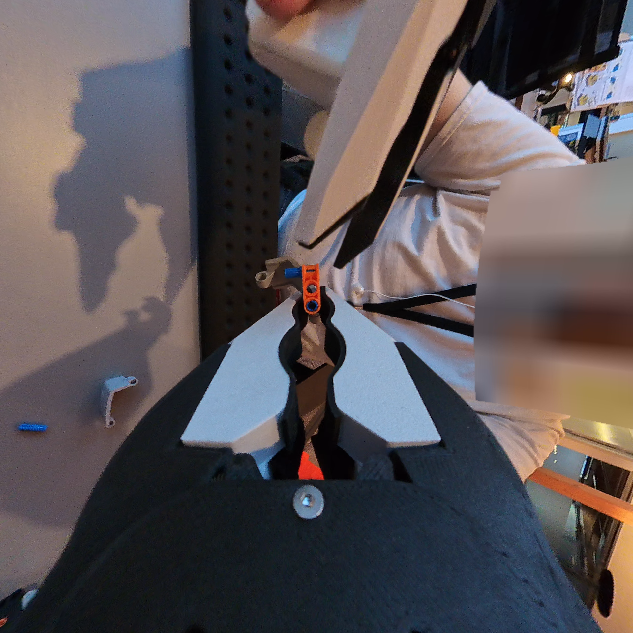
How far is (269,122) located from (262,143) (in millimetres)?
26

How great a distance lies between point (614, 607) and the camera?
3.719 meters

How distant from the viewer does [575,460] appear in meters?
4.190

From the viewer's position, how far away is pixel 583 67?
1119mm

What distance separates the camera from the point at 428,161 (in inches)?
13.96

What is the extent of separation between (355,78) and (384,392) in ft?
0.274

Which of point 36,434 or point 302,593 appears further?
point 36,434

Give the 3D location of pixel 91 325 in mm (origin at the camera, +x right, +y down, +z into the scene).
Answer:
(-196, 8, 232)

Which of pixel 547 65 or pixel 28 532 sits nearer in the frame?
pixel 28 532

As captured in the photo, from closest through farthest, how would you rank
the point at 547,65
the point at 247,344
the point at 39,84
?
1. the point at 247,344
2. the point at 39,84
3. the point at 547,65

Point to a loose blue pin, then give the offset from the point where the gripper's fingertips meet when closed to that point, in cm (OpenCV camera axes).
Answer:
[32, 427], offset (-22.6, 10.3, 6.0)

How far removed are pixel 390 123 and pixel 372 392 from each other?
7.4 centimetres

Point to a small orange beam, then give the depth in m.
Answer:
(311, 289), 0.122 m

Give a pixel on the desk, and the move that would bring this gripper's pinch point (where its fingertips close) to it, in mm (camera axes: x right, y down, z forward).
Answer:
[41, 239], offset (-208, -44, 48)

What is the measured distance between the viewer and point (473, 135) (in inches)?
12.44

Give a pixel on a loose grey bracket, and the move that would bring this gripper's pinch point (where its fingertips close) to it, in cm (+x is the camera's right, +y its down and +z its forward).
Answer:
(115, 384), offset (-18.3, 7.6, 9.0)

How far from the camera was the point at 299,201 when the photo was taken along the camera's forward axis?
1.404 feet

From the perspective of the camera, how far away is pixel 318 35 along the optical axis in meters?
0.078

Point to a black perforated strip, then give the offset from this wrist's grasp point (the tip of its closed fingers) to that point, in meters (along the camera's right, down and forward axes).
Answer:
(236, 171), offset (-0.085, -0.140, 0.130)

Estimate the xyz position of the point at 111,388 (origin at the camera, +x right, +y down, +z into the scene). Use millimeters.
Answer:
(-182, 64, 236)

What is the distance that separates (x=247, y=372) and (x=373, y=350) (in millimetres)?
43

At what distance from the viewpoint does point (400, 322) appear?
0.387 m
